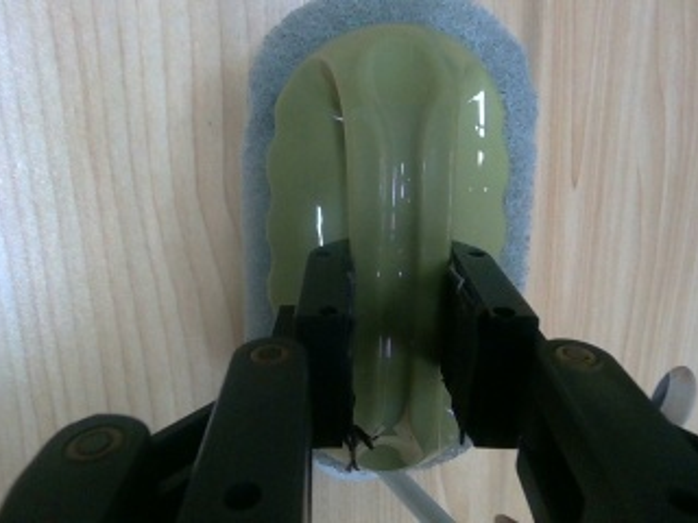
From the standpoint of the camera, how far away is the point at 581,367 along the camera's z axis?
0.069 metres

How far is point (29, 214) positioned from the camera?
13.4 centimetres

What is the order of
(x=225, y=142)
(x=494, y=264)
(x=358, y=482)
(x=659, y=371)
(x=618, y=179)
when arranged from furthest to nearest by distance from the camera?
(x=659, y=371)
(x=618, y=179)
(x=358, y=482)
(x=225, y=142)
(x=494, y=264)

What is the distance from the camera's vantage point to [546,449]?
7.0 cm

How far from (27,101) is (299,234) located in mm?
89

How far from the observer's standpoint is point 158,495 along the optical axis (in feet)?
0.198

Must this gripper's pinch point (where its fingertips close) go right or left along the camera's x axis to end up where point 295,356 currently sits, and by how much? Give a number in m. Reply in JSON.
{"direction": "left", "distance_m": 0.017}

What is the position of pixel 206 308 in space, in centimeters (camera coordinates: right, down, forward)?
(-4.8, 1.6, 16.1)

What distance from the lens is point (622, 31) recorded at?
22.2 centimetres

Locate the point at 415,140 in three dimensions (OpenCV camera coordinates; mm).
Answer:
(13, -24, 92)

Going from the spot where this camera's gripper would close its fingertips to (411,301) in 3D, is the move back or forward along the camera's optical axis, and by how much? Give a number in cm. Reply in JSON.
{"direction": "back", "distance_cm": 1.8}

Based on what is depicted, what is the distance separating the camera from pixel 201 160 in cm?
15.1

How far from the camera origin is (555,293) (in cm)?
23.4

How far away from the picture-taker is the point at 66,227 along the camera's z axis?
0.455ft

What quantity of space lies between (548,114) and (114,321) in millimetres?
194

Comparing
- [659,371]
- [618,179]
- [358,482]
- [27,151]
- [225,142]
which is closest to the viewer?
[27,151]

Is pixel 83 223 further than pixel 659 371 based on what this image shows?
No

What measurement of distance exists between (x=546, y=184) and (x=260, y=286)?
0.148m

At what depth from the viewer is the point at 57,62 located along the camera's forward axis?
0.427ft

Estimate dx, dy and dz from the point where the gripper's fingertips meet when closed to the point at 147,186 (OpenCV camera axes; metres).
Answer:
(-0.071, -0.030, 0.033)

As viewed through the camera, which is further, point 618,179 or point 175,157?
point 618,179

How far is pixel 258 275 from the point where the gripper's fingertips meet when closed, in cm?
4.3

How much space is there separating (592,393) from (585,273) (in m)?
0.200

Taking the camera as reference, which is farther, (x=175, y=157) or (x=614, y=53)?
(x=614, y=53)

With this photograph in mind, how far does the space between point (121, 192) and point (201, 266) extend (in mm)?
34

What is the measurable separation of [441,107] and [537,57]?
0.140 m

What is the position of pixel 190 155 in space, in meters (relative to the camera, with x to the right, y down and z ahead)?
(-0.050, -0.034, 0.150)
